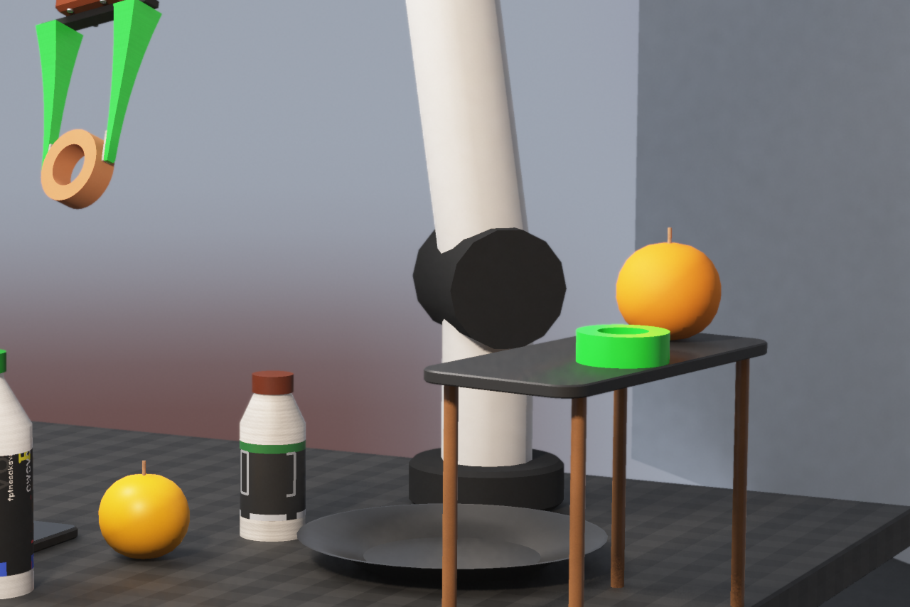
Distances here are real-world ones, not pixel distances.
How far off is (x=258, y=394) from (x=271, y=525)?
95 millimetres

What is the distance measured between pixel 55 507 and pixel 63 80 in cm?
32.5

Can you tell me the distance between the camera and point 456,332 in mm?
2115

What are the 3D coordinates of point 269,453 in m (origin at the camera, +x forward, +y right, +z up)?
(2.003, -0.133, -0.107)

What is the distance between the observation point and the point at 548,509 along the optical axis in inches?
83.60

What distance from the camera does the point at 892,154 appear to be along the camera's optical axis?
5963 millimetres

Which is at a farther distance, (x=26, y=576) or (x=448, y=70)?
(x=448, y=70)

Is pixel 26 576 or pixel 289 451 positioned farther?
pixel 289 451

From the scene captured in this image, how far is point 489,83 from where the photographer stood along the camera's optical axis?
6.827 ft

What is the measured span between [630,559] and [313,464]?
1.395ft

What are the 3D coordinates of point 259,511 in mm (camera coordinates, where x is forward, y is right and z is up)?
(2010, -141, -150)

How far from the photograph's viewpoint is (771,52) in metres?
6.42

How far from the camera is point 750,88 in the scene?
6516mm

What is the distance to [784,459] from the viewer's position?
6.44 meters

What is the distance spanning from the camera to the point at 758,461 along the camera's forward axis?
655.4cm

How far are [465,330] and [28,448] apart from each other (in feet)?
1.27

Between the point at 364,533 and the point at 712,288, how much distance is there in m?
0.35

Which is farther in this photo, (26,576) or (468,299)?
(468,299)

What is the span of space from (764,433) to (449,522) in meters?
4.88

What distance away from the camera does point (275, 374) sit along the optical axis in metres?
2.02

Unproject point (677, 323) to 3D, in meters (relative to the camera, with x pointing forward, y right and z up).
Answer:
(1.788, 0.143, -0.013)
